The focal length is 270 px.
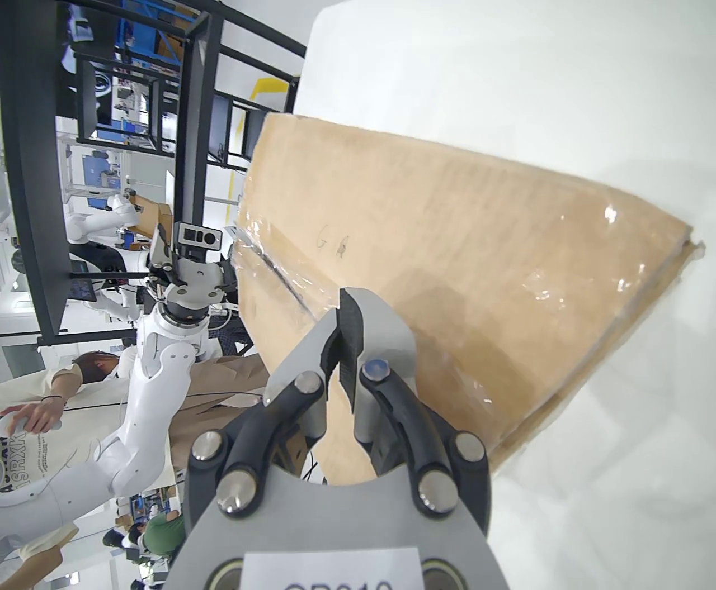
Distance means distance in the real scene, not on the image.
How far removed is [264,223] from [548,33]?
29.7cm

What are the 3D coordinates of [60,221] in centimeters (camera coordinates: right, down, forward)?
(-78.9, -18.3, 68.2)

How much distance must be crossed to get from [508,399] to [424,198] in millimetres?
93

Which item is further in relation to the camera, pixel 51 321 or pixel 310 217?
pixel 51 321

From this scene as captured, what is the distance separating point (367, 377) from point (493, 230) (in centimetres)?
7.5

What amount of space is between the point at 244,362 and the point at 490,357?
38.32 inches

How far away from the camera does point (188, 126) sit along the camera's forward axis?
2.383ft

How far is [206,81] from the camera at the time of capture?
548mm

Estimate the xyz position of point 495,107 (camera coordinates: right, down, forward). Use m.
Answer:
(0.132, -0.167, 0.240)

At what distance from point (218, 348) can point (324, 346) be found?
1.28 metres

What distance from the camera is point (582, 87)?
7.51 inches

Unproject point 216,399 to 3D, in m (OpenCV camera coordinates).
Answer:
(-0.422, 0.345, 0.838)

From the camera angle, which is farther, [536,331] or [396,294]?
[396,294]

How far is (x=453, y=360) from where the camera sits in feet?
0.39

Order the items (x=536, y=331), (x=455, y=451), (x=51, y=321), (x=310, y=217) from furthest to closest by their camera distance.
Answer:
(x=51, y=321) → (x=310, y=217) → (x=536, y=331) → (x=455, y=451)

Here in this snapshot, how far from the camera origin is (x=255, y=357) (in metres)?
0.99

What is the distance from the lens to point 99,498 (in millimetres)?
432

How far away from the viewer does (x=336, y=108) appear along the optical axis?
43.0 centimetres

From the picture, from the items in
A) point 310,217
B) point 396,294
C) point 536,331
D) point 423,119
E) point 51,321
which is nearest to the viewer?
point 536,331

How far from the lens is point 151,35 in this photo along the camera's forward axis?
237.1cm

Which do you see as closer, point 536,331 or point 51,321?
point 536,331

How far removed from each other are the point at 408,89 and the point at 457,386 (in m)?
0.35

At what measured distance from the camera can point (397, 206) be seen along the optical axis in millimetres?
141
